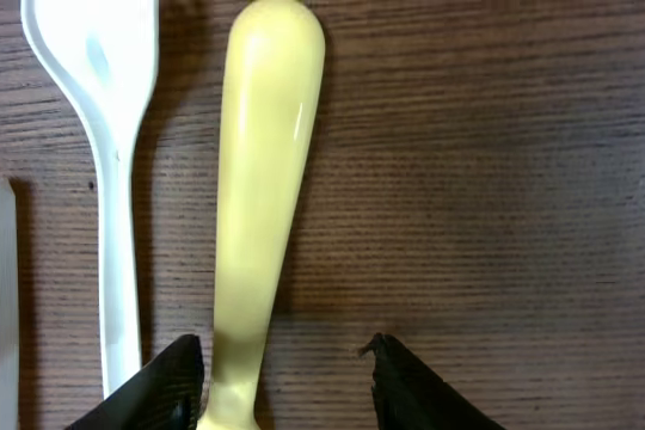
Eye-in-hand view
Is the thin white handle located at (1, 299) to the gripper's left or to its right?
left
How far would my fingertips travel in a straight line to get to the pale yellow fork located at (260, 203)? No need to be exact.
4 cm
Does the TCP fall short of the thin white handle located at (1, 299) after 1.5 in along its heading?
no
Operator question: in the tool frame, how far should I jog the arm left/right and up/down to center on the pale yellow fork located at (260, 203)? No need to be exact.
left 1 cm; up 3 cm
